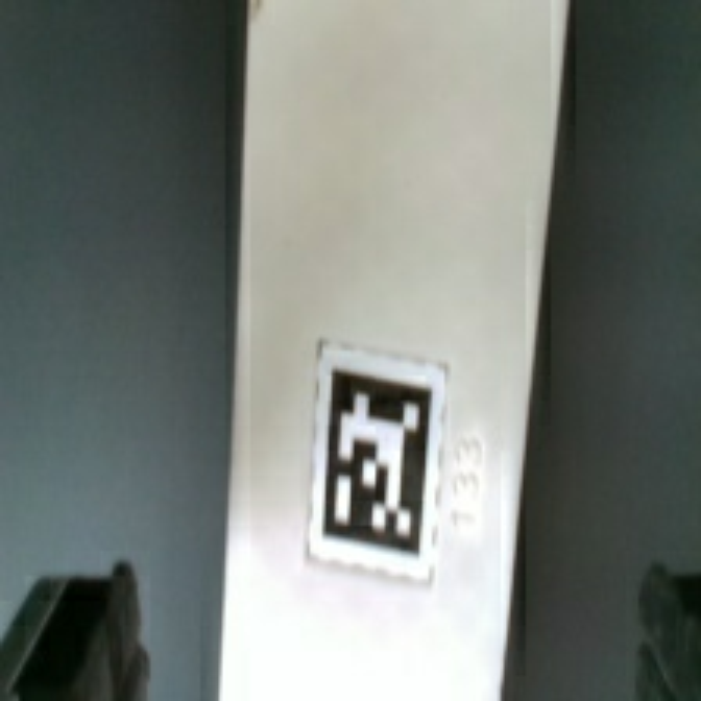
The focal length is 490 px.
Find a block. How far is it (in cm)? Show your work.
Pixel: (392, 314)
Endpoints: (237, 343), (534, 356)
Size in the image = sqrt((534 - 237)^2 + (356 - 343)^2) = 297 px
True size ≈ 6.0 cm
Depth = focal length * true size / size in the image = 490 * 6.0 / 297 = 9.9 cm
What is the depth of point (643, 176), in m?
0.12
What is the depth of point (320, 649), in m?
0.10
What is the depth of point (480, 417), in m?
0.10
